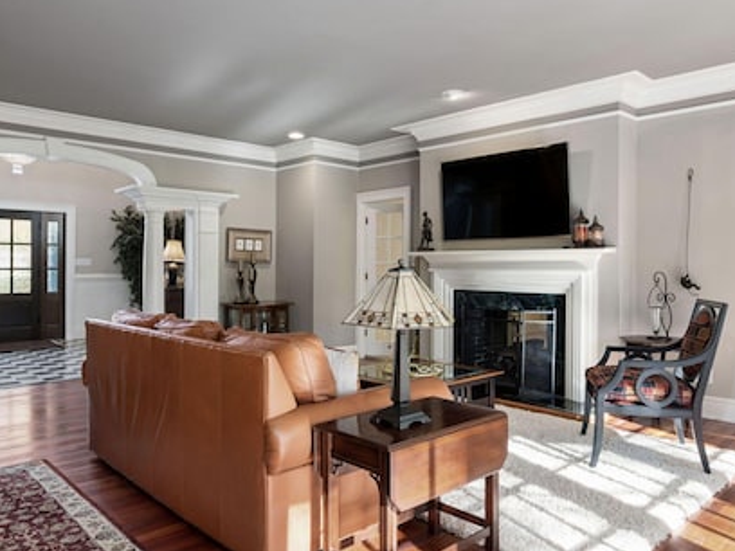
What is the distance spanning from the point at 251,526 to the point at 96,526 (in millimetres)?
852

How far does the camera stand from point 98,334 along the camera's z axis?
11.1ft

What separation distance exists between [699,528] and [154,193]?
17.6 feet

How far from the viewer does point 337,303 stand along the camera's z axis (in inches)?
265

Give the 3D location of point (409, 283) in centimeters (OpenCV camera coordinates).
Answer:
(15, 3, 213)

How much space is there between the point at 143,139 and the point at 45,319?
13.6 feet

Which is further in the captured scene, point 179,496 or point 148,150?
point 148,150

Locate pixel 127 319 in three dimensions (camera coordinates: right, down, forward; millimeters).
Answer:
(-1293, 238, 3344)

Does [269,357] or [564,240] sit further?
[564,240]

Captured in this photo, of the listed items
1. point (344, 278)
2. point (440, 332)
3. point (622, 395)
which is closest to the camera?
point (622, 395)

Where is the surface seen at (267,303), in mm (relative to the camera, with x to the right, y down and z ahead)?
(-1087, 305, 6736)

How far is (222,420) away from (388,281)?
2.65 feet

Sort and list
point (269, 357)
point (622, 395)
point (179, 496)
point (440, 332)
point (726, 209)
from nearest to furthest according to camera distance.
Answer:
point (269, 357) → point (179, 496) → point (622, 395) → point (726, 209) → point (440, 332)

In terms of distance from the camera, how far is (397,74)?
4.30m

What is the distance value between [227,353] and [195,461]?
543 millimetres

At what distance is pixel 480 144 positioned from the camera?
5.32 m

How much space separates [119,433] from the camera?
3.14 metres

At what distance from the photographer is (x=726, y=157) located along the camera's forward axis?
4.17 meters

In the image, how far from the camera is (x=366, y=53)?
3879 millimetres

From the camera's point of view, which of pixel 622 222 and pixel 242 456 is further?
pixel 622 222

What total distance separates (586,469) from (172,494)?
2.05 m

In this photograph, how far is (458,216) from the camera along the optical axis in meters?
5.44

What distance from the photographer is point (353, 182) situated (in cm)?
685
